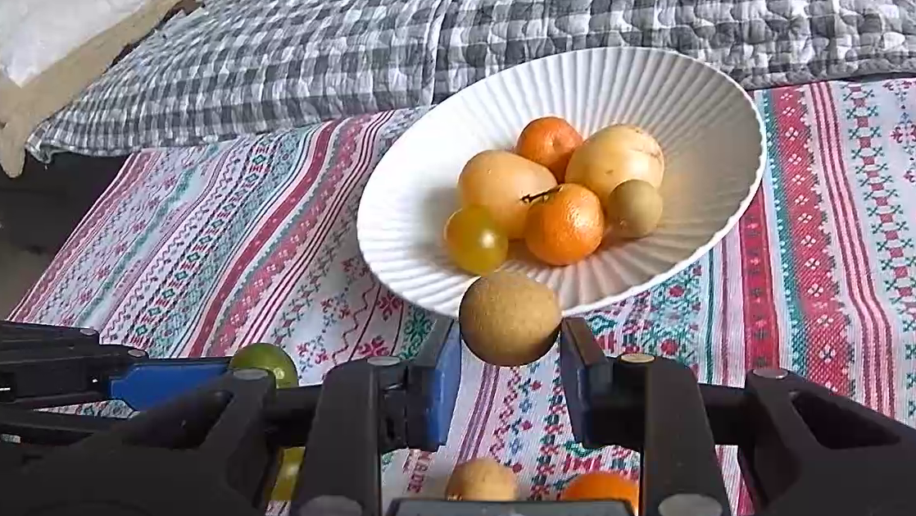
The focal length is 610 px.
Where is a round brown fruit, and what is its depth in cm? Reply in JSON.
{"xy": [511, 317], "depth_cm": 13.7}
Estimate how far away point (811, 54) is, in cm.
32.2
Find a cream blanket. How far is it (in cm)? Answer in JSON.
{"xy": [43, 17], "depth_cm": 93.2}
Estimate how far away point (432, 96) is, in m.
0.44
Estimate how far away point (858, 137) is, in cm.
28.4
